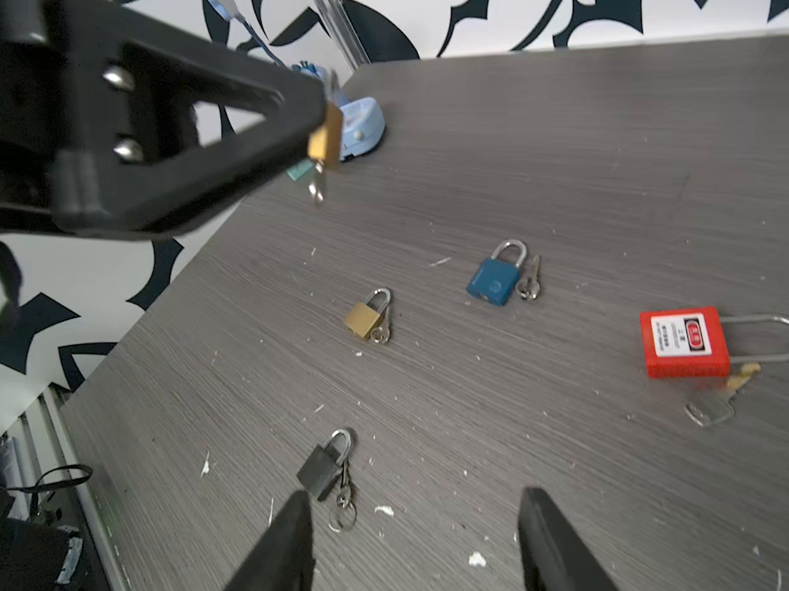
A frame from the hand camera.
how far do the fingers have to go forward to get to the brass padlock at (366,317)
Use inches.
11.7 in
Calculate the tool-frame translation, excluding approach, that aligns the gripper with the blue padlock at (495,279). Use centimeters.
7.0 cm to the right, then 9.4 cm down
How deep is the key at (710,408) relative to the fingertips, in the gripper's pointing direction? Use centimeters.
13.6 cm
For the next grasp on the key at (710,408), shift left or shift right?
right
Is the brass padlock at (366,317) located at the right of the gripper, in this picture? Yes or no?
no
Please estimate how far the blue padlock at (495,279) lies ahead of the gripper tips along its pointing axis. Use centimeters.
26.9 cm
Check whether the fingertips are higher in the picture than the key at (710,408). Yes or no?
no
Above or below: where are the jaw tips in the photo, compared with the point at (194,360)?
below
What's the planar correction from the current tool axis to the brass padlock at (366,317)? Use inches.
1.9 in to the left, then 5.8 in down
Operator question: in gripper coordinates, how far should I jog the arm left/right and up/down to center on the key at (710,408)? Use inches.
7.1 in to the right, then 4.2 in down
